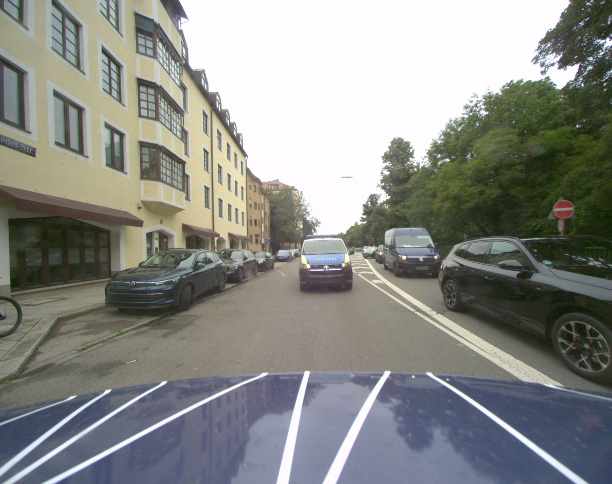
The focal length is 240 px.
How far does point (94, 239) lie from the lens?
9.99 meters

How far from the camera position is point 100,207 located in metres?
9.92

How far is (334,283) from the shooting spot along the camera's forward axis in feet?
25.6

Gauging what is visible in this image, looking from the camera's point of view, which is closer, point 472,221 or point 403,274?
point 403,274

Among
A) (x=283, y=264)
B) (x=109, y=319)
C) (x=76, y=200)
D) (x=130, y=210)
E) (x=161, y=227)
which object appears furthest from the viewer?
(x=283, y=264)

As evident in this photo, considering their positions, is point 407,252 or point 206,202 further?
point 206,202

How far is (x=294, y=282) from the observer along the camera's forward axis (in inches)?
450

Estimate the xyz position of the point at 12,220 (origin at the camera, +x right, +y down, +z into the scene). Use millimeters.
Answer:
(-8446, -599, 6946)

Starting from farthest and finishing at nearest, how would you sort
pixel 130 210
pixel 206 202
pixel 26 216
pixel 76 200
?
1. pixel 206 202
2. pixel 130 210
3. pixel 76 200
4. pixel 26 216

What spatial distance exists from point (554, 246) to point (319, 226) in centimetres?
5018

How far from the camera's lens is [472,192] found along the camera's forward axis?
15.3 metres

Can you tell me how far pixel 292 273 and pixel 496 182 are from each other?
1567 centimetres

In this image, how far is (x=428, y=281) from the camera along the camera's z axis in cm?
1083

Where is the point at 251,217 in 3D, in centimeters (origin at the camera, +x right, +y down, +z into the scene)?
(-830, -371, 3681)

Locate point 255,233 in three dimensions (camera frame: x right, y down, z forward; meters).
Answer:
(-8.17, -1.31, 38.90)

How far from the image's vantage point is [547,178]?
15.2m

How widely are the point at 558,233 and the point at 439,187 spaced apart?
7.97 m

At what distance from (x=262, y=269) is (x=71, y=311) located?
1048 cm

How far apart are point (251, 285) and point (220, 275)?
8.95ft

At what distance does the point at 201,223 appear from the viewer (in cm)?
1945

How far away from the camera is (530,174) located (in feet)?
51.8

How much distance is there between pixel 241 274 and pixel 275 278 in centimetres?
227

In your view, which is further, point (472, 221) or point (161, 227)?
point (472, 221)
